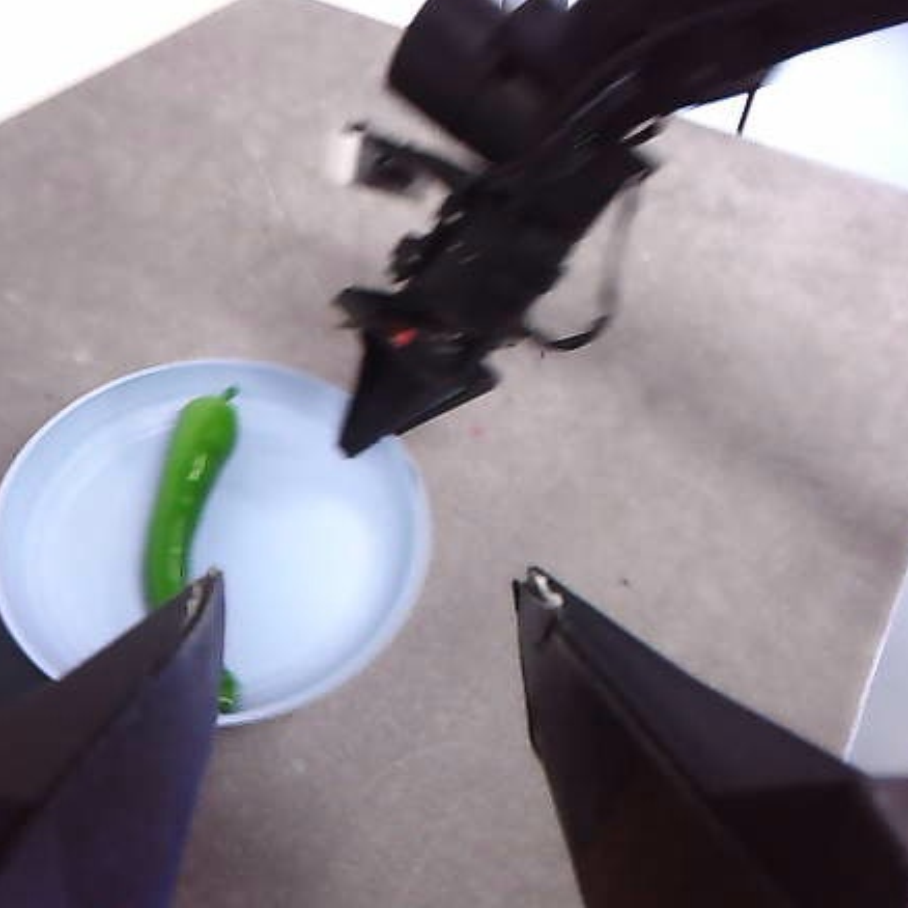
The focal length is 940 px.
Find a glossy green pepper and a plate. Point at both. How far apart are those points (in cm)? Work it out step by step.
Glossy green pepper: at (204, 436), depth ≈ 53.2 cm
Plate: at (314, 533), depth ≈ 52.7 cm
Gap in the image plane ≈ 8.3 cm
Depth gap = 53.2 − 52.7 = 0.5 cm
Total distance = √(gap in the image plane² + depth gap²) = √(8.3² + 0.5²) = 8.3 cm
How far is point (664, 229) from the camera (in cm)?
76.4
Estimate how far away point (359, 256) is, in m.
0.725
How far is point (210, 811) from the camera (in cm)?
42.7
